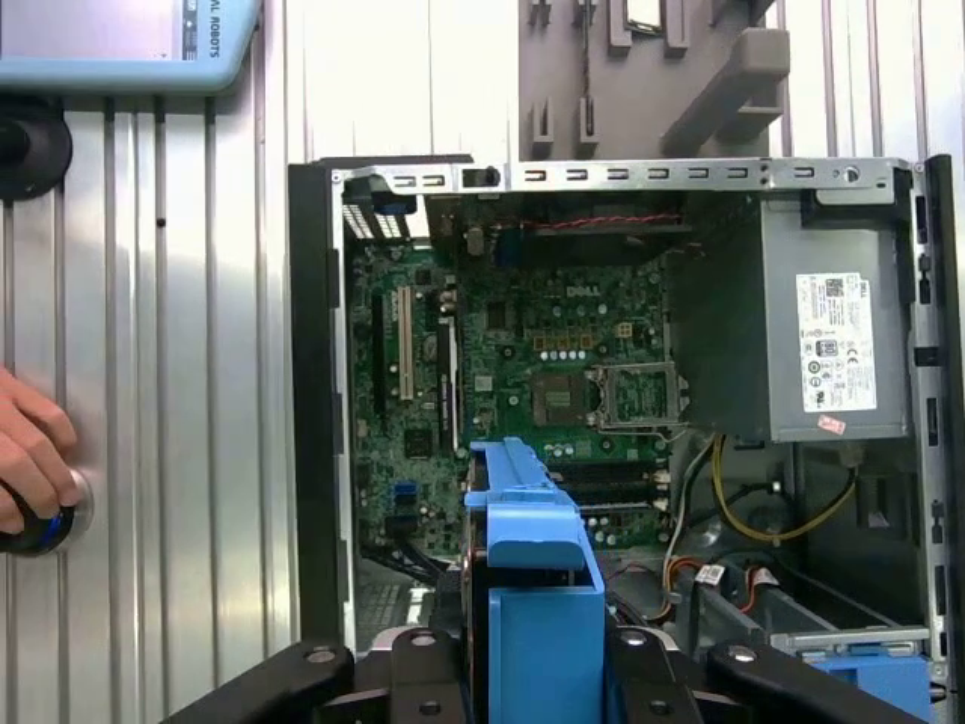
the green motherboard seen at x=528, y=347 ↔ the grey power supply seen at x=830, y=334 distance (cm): 21
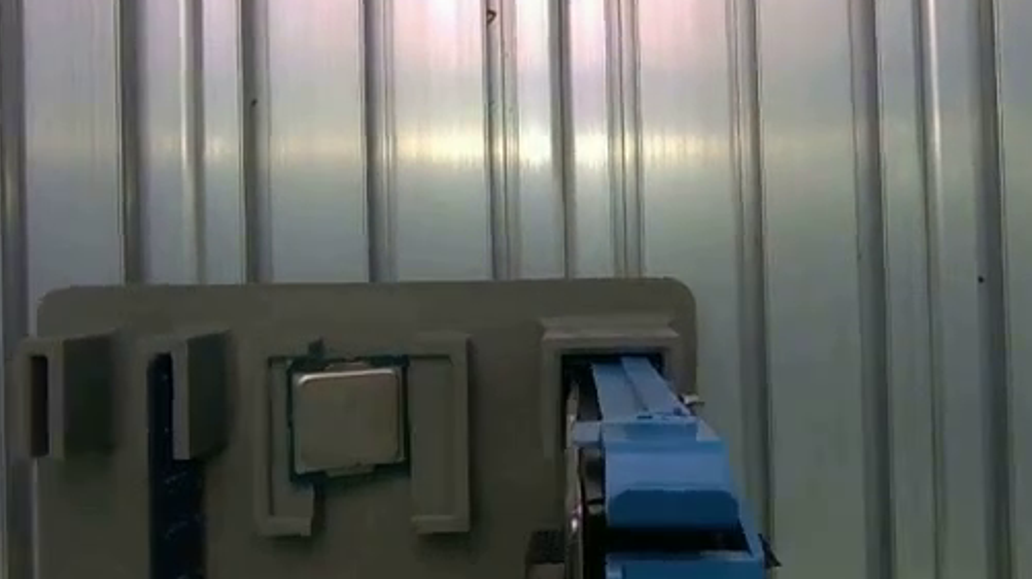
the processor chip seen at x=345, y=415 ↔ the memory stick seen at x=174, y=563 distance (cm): 7
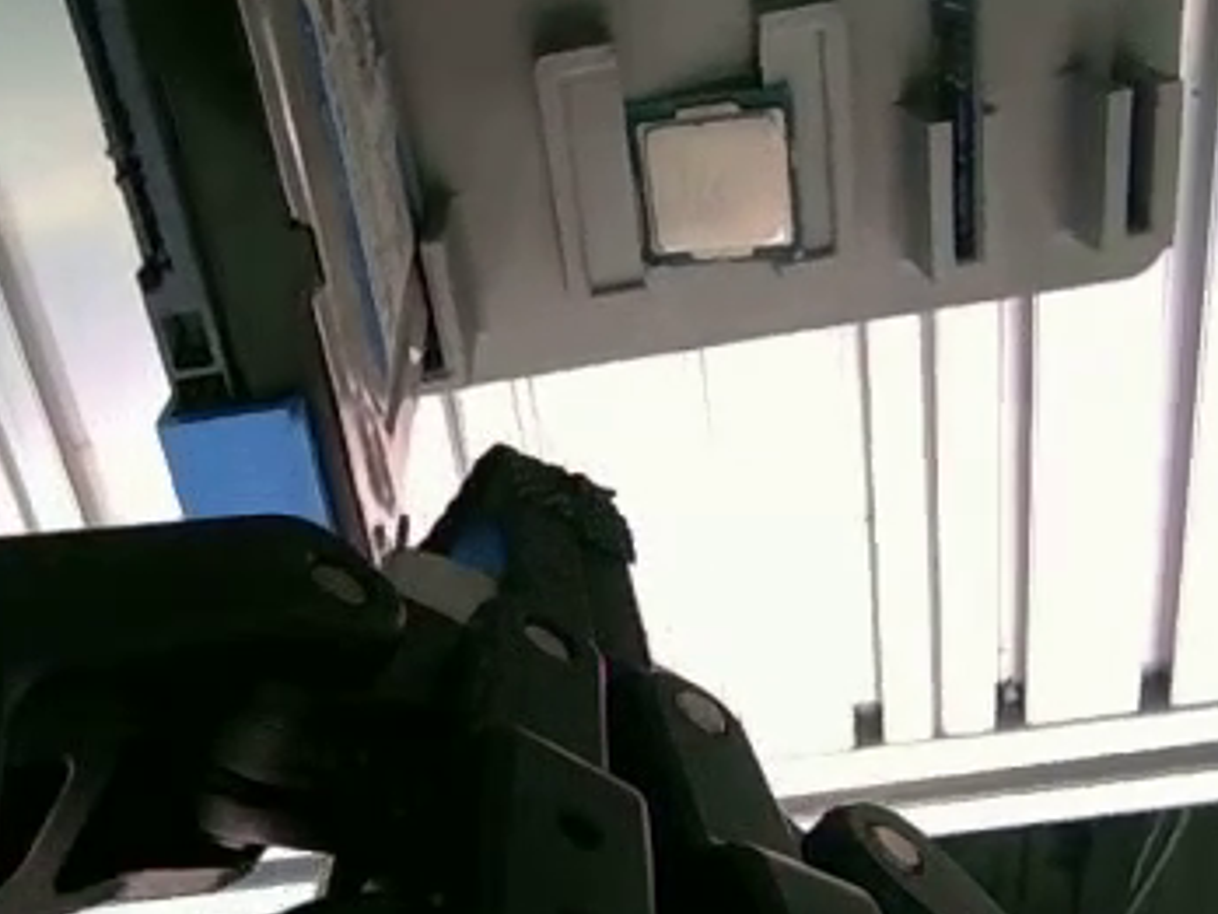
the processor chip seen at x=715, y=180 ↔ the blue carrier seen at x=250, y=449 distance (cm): 16
